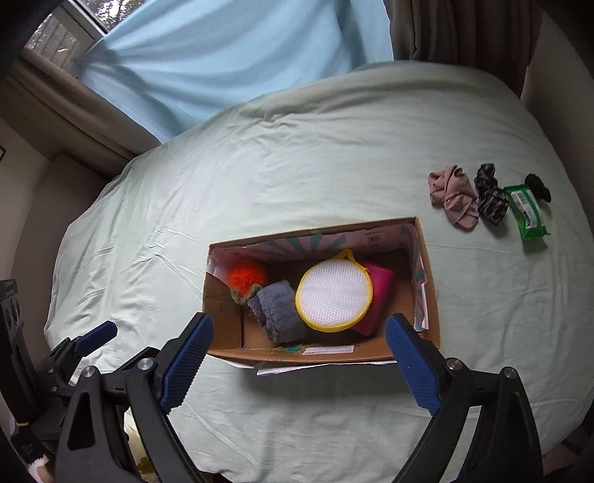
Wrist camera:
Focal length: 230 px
please estimate depth for the spot at pixel (x=189, y=244)
[1] 0.950 m [2] 0.494 m
=> 2
Camera distance of the spot at pixel (x=261, y=331)?
[1] 0.366 m [2] 0.233 m
=> 1
What's the depth of the spot at pixel (x=252, y=135) in this frame?
[1] 0.550 m [2] 1.085 m
=> 1
Which one is less deep in the scene, the spot at pixel (x=400, y=359) or the spot at pixel (x=288, y=324)?
[1] the spot at pixel (x=288, y=324) [2] the spot at pixel (x=400, y=359)
=> 2
Could you figure out which of the spot at pixel (x=220, y=412) and the spot at pixel (x=375, y=359) is farther away?
[1] the spot at pixel (x=375, y=359) [2] the spot at pixel (x=220, y=412)
=> 2
Calculate the distance from the spot at pixel (x=189, y=244) to the spot at pixel (x=375, y=359).
[1] 0.456 m [2] 0.192 m [3] 0.296 m
=> 1
Measure the spot at pixel (x=252, y=135) to the spot at pixel (x=400, y=359), straight line.
[1] 0.386 m [2] 0.975 m [3] 0.613 m
=> 3
